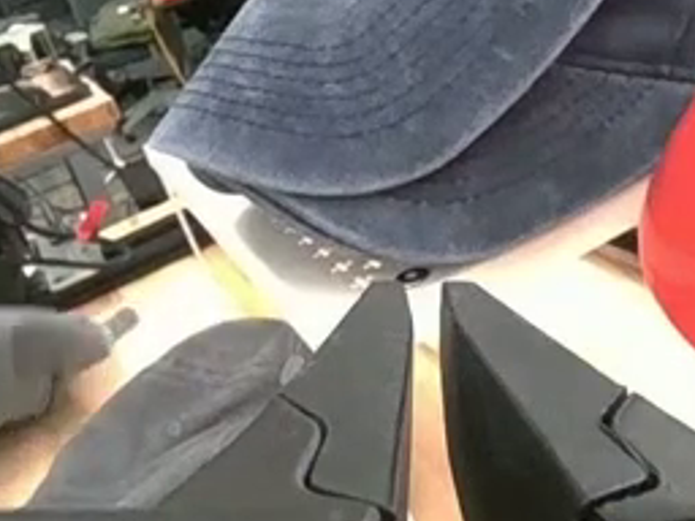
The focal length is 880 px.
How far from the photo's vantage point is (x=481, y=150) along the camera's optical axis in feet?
0.780

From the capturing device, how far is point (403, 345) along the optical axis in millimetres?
87

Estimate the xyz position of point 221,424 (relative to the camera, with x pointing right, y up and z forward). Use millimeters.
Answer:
(-61, -79, 437)

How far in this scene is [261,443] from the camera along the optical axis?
0.068 metres

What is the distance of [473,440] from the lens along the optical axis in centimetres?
9.1

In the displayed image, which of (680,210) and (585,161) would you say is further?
(585,161)

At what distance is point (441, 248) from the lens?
0.769 ft

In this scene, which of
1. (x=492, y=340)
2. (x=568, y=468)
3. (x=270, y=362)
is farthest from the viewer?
(x=270, y=362)

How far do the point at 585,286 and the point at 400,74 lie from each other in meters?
0.324

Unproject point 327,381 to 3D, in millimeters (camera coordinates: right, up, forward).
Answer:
(-2, -10, 78)

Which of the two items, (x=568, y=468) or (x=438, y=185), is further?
(x=438, y=185)

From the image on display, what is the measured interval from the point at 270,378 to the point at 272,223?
14.7cm

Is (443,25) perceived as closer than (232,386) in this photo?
Yes

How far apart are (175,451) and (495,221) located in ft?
0.809

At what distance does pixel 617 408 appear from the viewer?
0.239ft

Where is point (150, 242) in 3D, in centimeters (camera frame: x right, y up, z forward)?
(-18.0, 1.7, 81.2)

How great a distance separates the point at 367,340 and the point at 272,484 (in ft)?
0.092

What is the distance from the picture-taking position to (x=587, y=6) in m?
0.237

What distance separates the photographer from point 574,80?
0.246 meters

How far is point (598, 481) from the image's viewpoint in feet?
0.205

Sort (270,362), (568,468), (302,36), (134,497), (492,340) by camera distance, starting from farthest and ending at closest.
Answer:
(270,362) → (134,497) → (302,36) → (492,340) → (568,468)

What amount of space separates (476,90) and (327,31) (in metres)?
0.044
